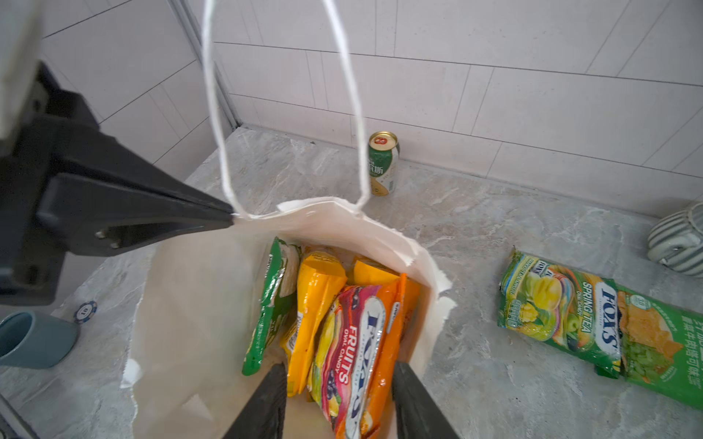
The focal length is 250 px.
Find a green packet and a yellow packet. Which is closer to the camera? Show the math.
Green packet: at (557, 302), depth ≈ 35.6 cm
Yellow packet: at (320, 275), depth ≈ 23.5 cm
Depths: 23.5 < 35.6
Closer to the camera: yellow packet
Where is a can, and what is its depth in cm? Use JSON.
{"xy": [384, 145], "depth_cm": 45.5}
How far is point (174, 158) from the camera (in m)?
0.675
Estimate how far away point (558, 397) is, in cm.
32.6
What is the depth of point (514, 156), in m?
0.499
